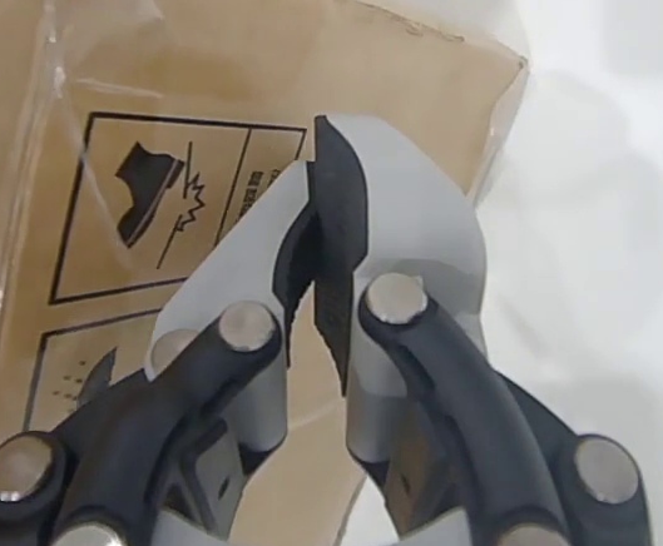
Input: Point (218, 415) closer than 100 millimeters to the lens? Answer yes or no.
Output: yes
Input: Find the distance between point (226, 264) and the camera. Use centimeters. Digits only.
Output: 9.9
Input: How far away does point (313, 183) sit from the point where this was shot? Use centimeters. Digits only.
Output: 11.1
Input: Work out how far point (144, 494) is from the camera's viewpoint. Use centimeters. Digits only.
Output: 7.2
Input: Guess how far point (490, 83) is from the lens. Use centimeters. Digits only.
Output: 17.7
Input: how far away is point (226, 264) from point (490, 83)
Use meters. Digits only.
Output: 0.115
